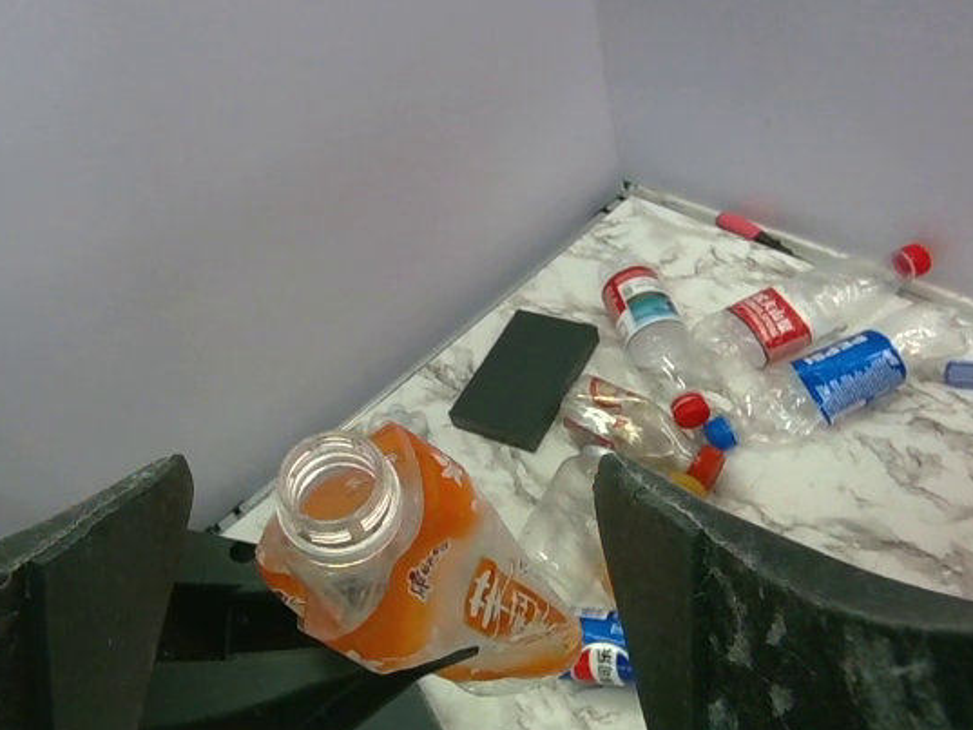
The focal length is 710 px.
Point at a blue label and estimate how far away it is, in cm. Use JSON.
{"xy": [856, 370], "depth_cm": 61.1}
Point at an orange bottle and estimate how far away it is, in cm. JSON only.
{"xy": [385, 547], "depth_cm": 17.8}
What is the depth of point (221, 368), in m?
0.74
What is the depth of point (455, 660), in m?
0.24
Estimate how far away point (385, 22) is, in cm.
66.8
